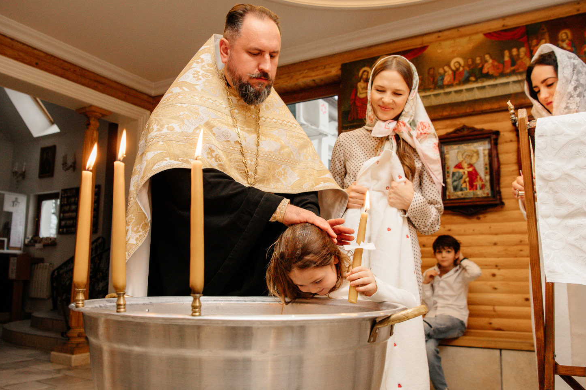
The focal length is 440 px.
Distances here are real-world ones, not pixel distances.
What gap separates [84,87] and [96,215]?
2674 mm

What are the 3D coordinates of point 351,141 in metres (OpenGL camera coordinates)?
(0.30, 0.27, -2.22)

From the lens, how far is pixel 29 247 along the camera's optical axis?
942 centimetres

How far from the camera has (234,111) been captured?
1.66 metres

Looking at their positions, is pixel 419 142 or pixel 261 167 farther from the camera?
pixel 419 142

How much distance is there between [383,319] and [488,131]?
153 inches

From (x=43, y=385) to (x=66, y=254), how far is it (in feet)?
16.1

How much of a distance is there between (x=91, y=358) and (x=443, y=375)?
126 inches

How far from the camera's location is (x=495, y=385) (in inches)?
133

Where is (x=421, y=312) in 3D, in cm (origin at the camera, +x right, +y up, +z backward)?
(23, -21, -79)

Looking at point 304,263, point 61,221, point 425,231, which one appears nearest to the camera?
point 304,263

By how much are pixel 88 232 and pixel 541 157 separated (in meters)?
1.39

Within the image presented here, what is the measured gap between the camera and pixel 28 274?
8975 mm

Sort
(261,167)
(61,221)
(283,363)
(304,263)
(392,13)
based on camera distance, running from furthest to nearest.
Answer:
(61,221), (392,13), (261,167), (304,263), (283,363)

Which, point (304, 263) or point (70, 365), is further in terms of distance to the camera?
point (70, 365)

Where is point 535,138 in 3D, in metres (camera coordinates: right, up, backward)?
(0.82, 0.19, -1.47)

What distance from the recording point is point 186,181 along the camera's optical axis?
4.61 ft

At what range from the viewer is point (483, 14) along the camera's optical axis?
432 centimetres

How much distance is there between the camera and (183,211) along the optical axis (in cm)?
143

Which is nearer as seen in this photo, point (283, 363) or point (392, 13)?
point (283, 363)

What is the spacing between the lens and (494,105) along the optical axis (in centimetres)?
417

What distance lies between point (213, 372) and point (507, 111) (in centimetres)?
426

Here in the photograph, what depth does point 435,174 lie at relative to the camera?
2.04 meters
